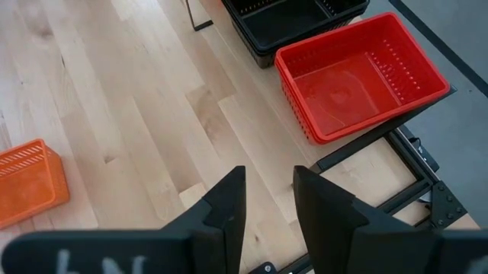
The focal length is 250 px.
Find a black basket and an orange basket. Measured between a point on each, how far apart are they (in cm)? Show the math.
Black basket: at (273, 23), depth ≈ 36.2 cm
Orange basket: at (33, 181), depth ≈ 44.4 cm
Difference in the image plane ≈ 49.3 cm
Depth difference = 44.4 - 36.2 = 8.2 cm
Distance = √(difference in the image plane² + depth difference²) = √(49.3² + 8.2²) = 50.0 cm
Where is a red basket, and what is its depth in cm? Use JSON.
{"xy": [360, 74], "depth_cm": 33.3}
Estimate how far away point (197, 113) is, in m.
0.490
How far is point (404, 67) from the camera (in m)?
0.297
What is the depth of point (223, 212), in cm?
6.8
